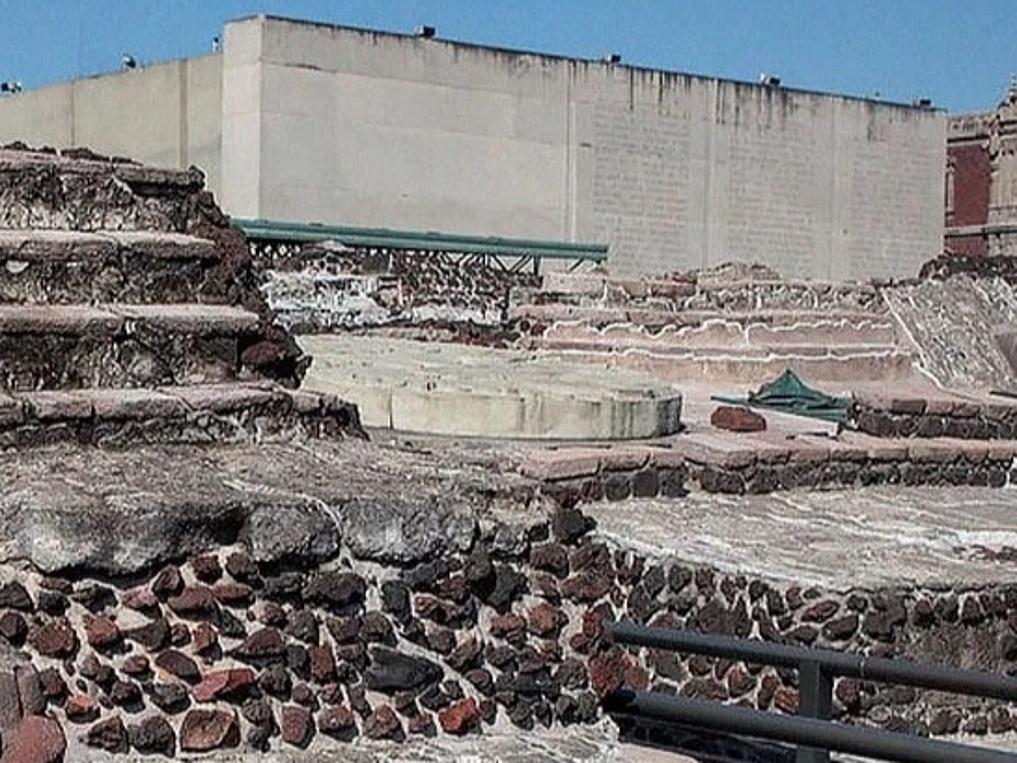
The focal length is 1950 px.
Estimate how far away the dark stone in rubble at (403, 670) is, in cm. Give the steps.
Opposite edges: (367, 659), (442, 679)
Actual size ≈ 19.0 cm
Size in pixels = √((442 − 367)² + (679 − 659)²) = 78 px
Depth = focal length × actual size ÷ size in pixels = 1950 × 19.0 ÷ 78 = 475.0 cm
